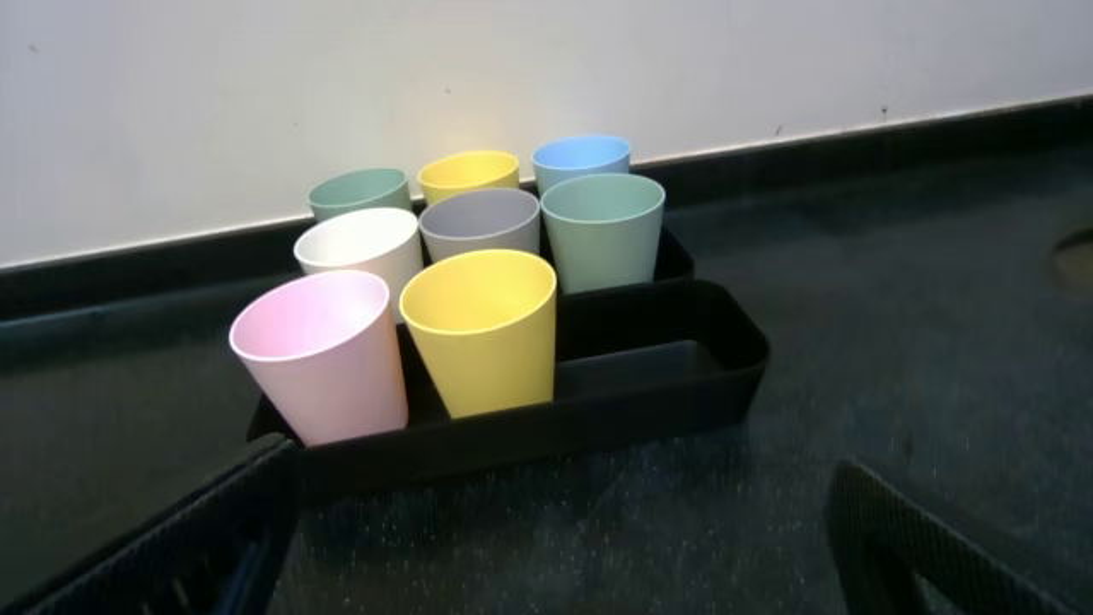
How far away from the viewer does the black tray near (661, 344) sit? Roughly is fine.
Roughly 35 cm.
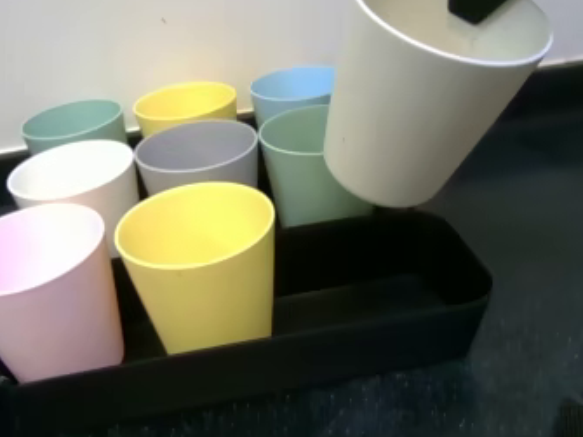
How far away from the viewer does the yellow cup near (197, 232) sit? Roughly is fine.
Roughly 29 cm.
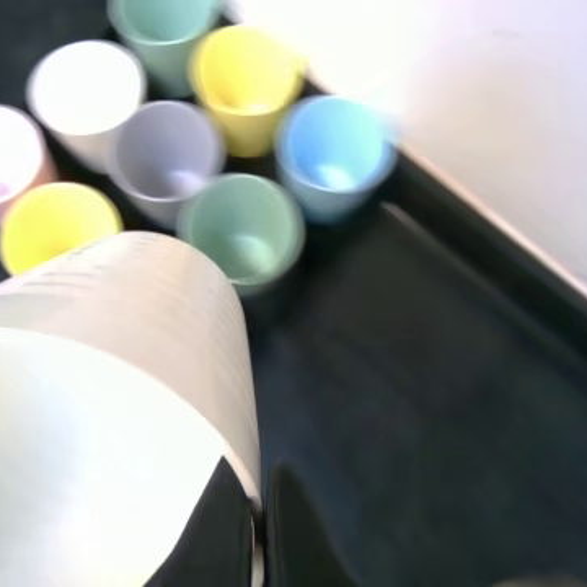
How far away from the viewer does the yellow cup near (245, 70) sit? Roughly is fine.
Roughly 39 cm.
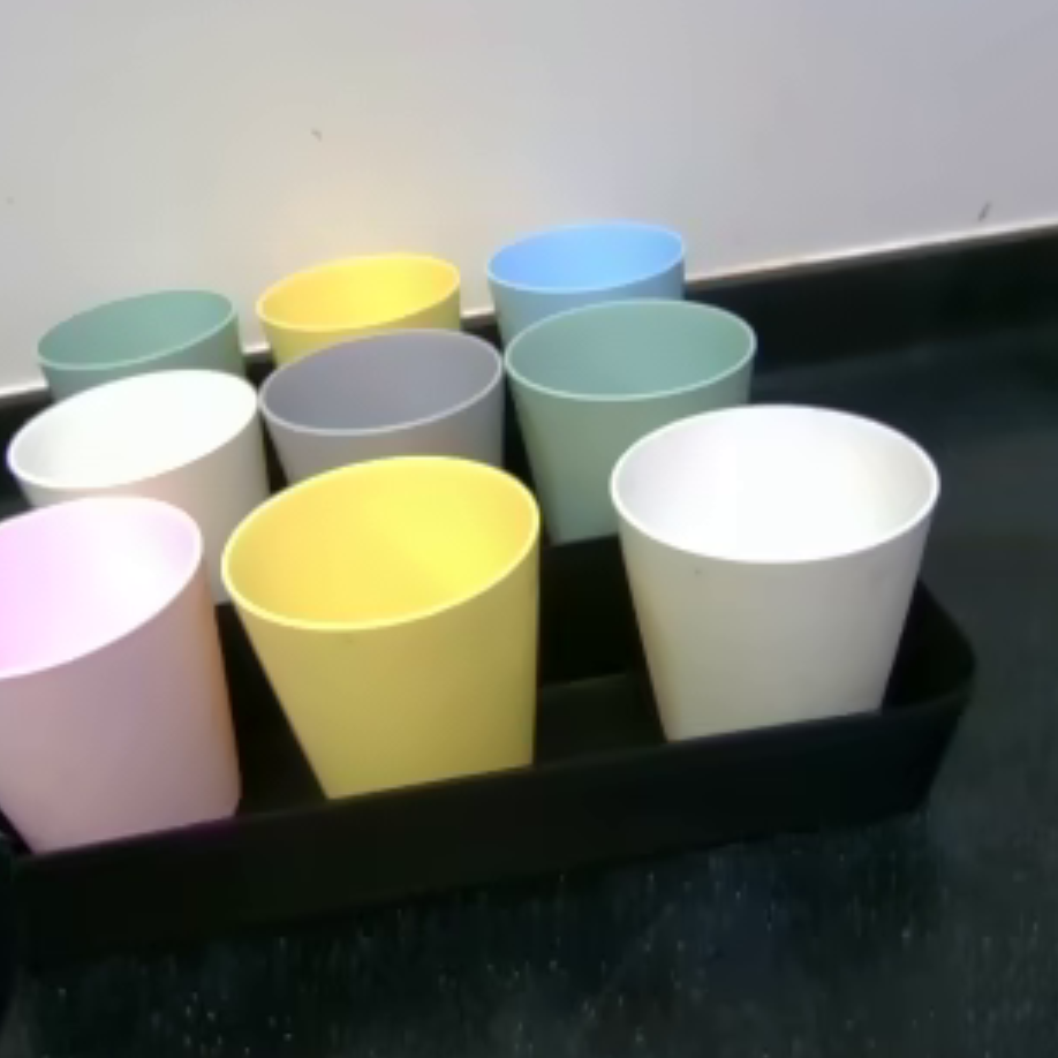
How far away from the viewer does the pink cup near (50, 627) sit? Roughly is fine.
Roughly 29 cm.
